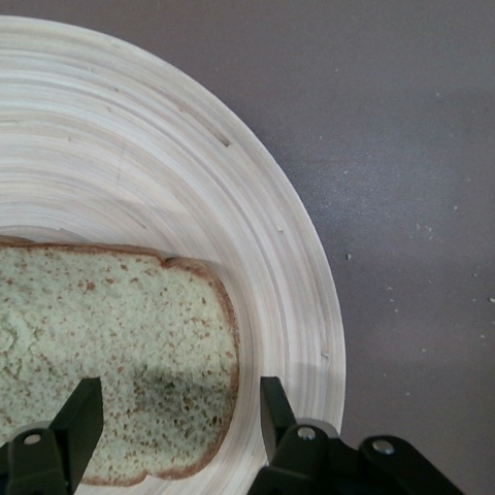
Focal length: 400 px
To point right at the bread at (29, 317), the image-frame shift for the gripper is up.
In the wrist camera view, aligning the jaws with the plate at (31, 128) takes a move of 66 mm to the left and 111 mm up.
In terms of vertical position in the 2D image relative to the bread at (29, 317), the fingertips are further down.
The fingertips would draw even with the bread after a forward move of 19 mm.
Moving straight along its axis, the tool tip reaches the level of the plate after 25 mm.
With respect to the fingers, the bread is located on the left.
